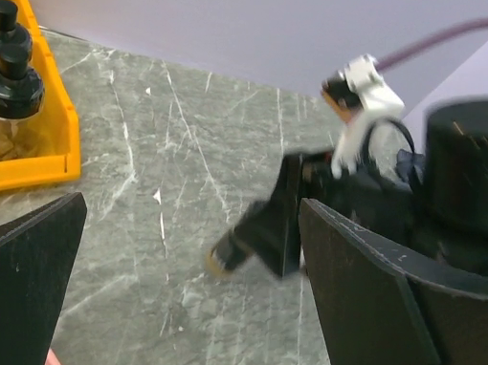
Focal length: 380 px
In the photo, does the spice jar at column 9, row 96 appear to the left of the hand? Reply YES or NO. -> YES
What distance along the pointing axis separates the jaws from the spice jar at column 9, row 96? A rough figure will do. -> About 0.18 m, forward only.
